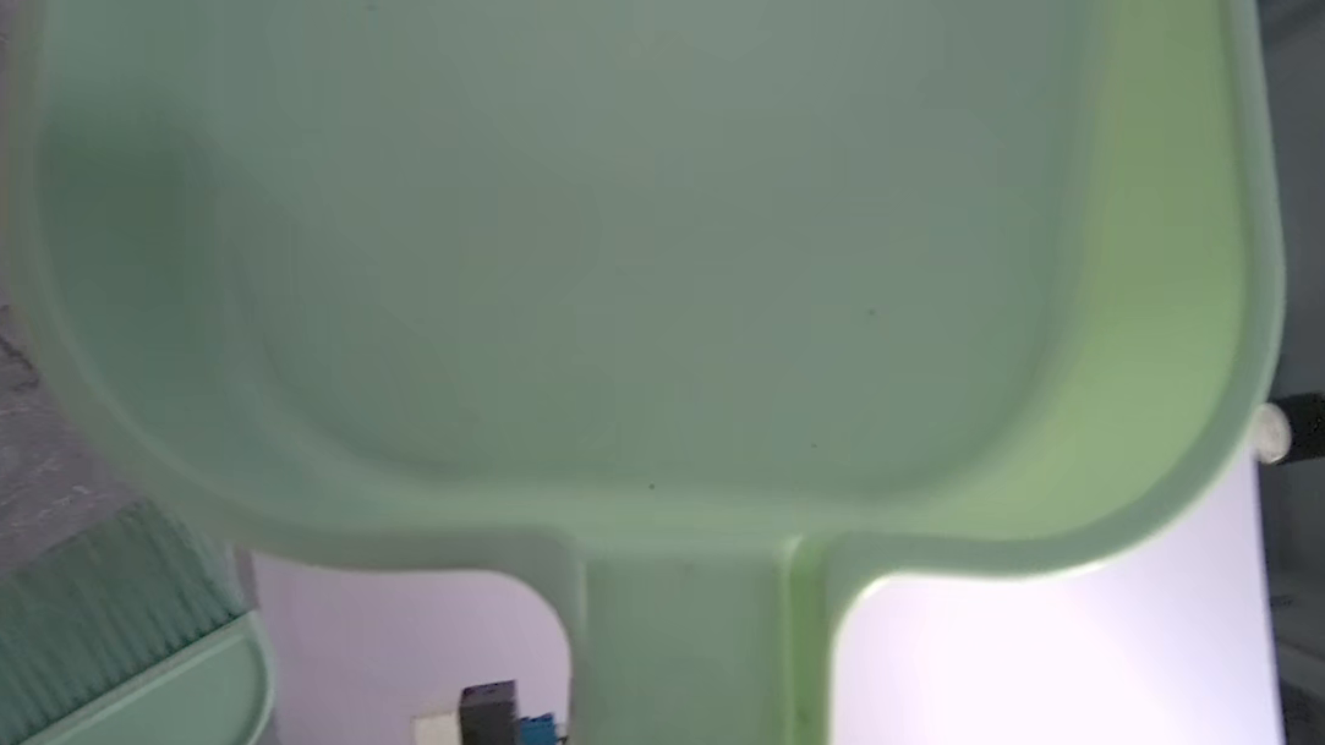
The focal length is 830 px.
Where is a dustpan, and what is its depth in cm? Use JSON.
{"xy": [642, 184], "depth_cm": 11.5}
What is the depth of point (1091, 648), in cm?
80.6
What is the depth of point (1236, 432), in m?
0.092
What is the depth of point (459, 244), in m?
0.113
